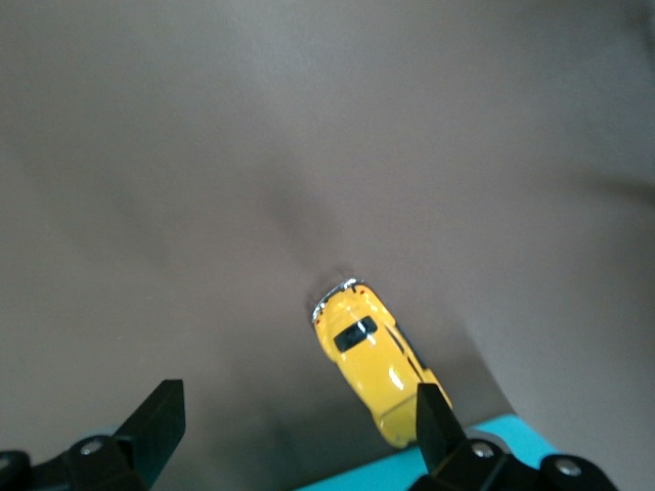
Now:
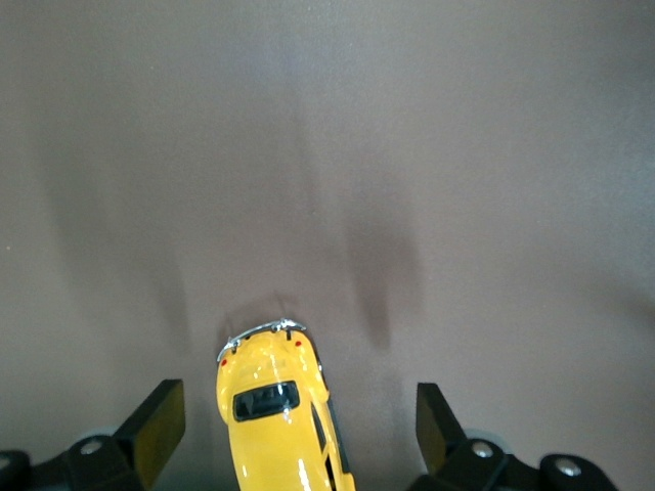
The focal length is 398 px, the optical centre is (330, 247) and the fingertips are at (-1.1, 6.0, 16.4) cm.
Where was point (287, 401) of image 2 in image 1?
[368, 330]
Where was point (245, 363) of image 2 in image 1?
[331, 317]
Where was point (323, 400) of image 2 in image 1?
[392, 323]
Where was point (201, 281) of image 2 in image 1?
[281, 276]
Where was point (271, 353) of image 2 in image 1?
[346, 304]
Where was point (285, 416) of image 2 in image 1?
[370, 341]
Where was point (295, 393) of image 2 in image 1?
[371, 323]
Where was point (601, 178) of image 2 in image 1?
[535, 101]
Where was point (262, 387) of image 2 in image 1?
[348, 327]
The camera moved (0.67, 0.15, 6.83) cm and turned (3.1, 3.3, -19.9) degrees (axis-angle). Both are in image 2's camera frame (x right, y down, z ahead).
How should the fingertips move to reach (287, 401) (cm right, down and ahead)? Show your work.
Match in image 1: (368, 330)
Lens distortion: small
Without the rotation = (368, 330) rotated by (-3.1, -3.3, 19.9) degrees = (311, 356)
Shift in y = 356 - 401 = -45 px
Pixels from centre = 356 - 247 = 109 px
Depth = (focal length × move down - pixels from centre × move ahead) / shift = (398 × 0.15 - 109 × 6.83) / (-45) = (59.7 - 744.47) / (-45) = -684.77 / (-45) = 15.2 cm
Right of the camera = (x - centre x) × depth / focal length = (287 - 330) × 15.2 / 398 = -1.6 cm
Down from the camera = (y - centre y) × depth / focal length = (401 - 247) × 15.2 / 398 = 5.9 cm
Offset = (right, down, depth) - fingertips = (-1.6, 5.9, 15.2) - (-1.1, 6.0, 16.4) = (-0.5, -0.1, -1.2) cm
Between the fingers? yes
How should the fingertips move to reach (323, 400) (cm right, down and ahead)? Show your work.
Match in image 1: (392, 323)
Lens distortion: small
Without the rotation = (392, 323) rotated by (-3.1, -3.3, 19.9) degrees = (336, 358)
Shift in y = 358 - 400 = -42 px
Pixels from centre = 358 - 247 = 111 px
Depth = (focal length × move down - pixels from centre × move ahead) / shift = (398 × 0.15 - 111 × 6.83) / (-42) = (59.7 - 758.13) / (-42) = -698.43 / (-42) = 16.6 cm
Right of the camera = (x - centre x) × depth / focal length = (323 - 330) × 16.6 / 398 = -0.3 cm
Down from the camera = (y - centre y) × depth / focal length = (400 - 247) × 16.6 / 398 = 6.4 cm
Offset = (right, down, depth) - fingertips = (-0.3, 6.4, 16.6) - (-1.1, 6.0, 16.4) = (0.8, 0.4, 0.2) cm
Between the fingers? yes
